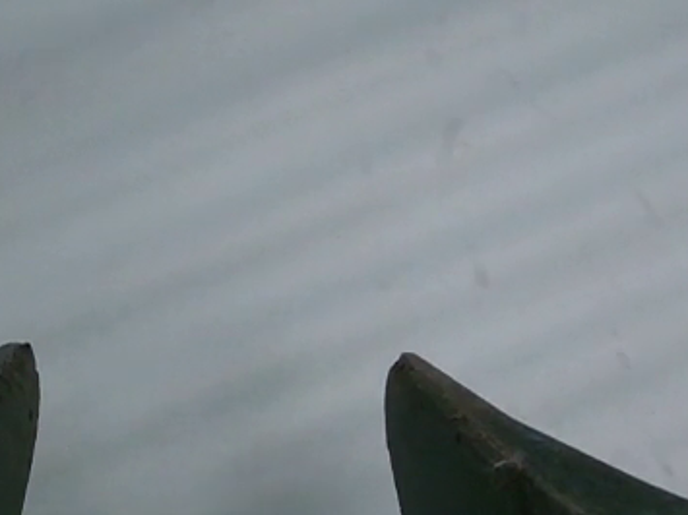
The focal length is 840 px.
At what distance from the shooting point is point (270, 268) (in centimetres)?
20.5

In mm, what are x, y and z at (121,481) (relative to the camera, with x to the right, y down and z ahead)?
(-53, 53, 192)

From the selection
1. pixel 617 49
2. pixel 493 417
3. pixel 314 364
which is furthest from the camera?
pixel 617 49

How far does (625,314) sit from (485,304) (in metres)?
0.032

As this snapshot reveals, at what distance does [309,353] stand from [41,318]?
0.220ft

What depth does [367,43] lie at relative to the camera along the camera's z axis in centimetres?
22.0

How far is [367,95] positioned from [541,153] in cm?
4.5

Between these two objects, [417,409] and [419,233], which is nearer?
[417,409]

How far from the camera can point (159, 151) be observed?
21.2cm

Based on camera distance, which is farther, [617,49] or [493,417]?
[617,49]

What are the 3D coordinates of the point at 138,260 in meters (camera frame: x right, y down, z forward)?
(-0.052, 0.001, 0.205)

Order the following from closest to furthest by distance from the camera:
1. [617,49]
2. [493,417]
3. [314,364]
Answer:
1. [493,417]
2. [314,364]
3. [617,49]

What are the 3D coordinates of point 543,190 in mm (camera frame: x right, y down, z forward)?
(47, -16, 212)

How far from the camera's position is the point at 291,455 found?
0.639ft

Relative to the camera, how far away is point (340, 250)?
0.206 meters

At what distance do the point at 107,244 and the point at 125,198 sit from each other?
0.50 inches

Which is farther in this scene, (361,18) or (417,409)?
(361,18)

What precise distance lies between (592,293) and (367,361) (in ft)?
0.180

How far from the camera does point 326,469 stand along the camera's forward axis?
0.194 meters

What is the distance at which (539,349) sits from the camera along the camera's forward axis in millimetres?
202

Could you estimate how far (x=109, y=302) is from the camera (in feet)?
0.663

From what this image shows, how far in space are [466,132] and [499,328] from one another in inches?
1.94

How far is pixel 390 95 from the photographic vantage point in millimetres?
217
